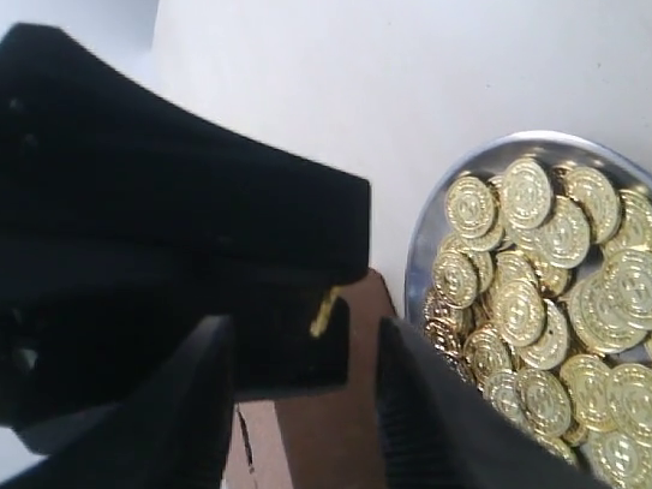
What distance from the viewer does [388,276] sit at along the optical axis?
43.0cm

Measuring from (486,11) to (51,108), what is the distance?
0.898 feet

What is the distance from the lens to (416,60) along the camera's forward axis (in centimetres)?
38.2

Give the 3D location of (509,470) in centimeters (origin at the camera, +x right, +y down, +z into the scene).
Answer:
(2.1, 2.6, 7.1)

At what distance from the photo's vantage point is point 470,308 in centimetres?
34.6

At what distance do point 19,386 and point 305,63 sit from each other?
1.469ft

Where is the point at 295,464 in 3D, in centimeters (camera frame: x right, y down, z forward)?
(-1.7, 12.5, 34.8)

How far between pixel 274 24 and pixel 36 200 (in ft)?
1.683

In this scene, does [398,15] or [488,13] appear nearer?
[488,13]

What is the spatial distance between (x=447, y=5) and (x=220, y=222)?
0.285m

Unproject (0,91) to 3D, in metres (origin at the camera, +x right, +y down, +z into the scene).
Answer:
(-0.062, -0.029, 0.111)

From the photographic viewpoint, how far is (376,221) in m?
0.439

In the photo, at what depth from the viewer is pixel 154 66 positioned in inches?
41.95

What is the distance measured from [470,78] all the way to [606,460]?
0.205m

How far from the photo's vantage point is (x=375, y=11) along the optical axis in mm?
419

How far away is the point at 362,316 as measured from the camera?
1.350 ft

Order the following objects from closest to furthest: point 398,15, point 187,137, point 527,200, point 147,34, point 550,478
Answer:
point 550,478 → point 187,137 → point 527,200 → point 398,15 → point 147,34

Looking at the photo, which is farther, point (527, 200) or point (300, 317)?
point (527, 200)

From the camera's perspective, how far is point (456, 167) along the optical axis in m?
0.331

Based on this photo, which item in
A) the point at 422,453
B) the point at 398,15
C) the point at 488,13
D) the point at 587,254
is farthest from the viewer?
the point at 398,15

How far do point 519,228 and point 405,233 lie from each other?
11.2 cm

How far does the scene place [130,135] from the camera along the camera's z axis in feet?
0.388

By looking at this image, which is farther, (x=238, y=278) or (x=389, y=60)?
(x=389, y=60)
